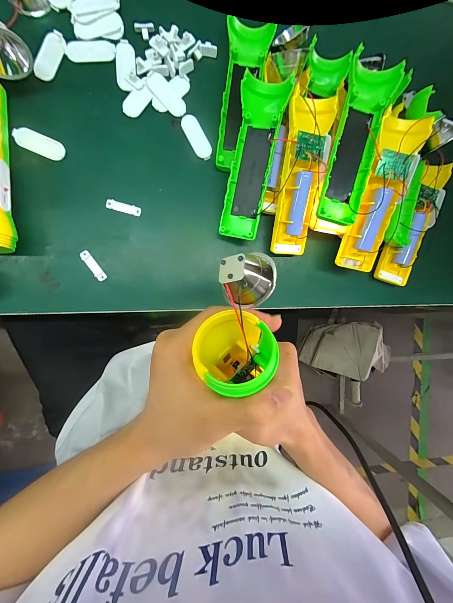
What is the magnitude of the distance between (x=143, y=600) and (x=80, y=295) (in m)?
0.256

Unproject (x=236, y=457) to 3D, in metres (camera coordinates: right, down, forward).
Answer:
(0.011, 0.176, 0.285)

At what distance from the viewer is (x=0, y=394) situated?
0.972 m

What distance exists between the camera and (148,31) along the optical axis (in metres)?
0.274

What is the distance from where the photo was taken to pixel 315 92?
0.313 meters

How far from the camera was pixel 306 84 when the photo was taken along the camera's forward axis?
285 mm

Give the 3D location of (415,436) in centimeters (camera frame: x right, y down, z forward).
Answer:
(97.8, 70.0, 131.2)

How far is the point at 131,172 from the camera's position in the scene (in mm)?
284

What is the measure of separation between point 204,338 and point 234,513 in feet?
0.552

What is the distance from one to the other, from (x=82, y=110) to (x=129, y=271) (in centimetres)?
17.9

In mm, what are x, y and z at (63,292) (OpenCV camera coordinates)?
(-180, -10, 280)

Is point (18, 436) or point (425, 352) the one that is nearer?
point (18, 436)

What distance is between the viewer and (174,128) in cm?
28.7

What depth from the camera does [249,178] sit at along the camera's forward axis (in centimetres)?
27.8

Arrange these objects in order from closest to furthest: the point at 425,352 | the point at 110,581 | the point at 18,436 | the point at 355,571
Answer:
the point at 110,581 < the point at 355,571 < the point at 18,436 < the point at 425,352

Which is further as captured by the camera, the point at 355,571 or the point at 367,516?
the point at 367,516

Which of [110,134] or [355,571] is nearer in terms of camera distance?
[355,571]

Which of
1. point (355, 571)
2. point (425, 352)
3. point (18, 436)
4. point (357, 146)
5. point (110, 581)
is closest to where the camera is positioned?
point (110, 581)

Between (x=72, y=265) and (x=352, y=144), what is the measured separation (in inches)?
12.91

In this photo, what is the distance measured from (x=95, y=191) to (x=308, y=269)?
263 mm

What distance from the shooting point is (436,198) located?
315 millimetres

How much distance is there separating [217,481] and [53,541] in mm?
135

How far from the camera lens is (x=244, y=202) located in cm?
28.5
